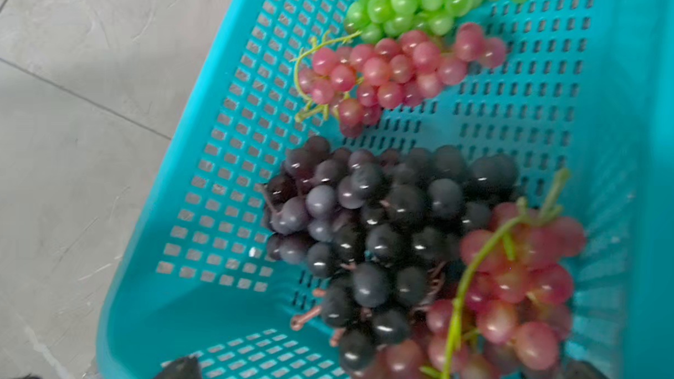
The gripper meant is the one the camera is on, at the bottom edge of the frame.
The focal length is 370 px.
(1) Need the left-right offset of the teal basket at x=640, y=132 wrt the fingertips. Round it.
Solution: It's 8 centimeters to the right.
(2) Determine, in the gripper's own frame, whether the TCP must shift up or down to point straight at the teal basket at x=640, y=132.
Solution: It's up in the gripper's frame.
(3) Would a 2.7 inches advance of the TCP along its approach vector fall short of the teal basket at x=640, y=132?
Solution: nope
